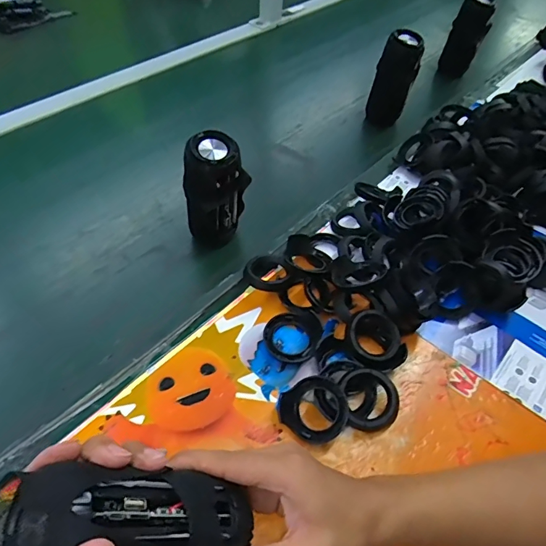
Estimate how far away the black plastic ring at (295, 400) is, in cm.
43.5
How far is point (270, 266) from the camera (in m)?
0.512
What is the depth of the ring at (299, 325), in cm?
49.5
